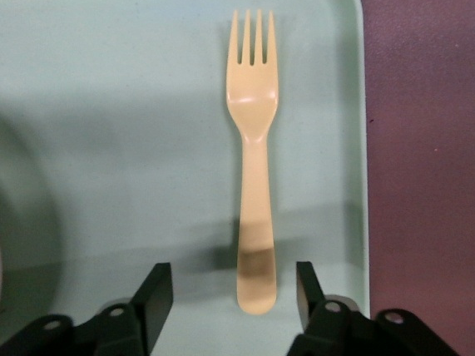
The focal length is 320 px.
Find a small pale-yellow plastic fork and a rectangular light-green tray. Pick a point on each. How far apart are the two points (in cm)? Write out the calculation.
Small pale-yellow plastic fork: pixel (253, 156), depth ~ 15.8 cm
Rectangular light-green tray: pixel (111, 123), depth ~ 15.8 cm
Gap across the image ~ 7.2 cm
Depth gap = 15.8 - 15.8 = 0.0 cm
Total distance = sqrt(gap across the image**2 + depth gap**2) = sqrt(7.2**2 + 0.0**2) = 7.2 cm
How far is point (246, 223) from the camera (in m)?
0.167
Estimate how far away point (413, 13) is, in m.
0.160
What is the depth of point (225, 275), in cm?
18.0
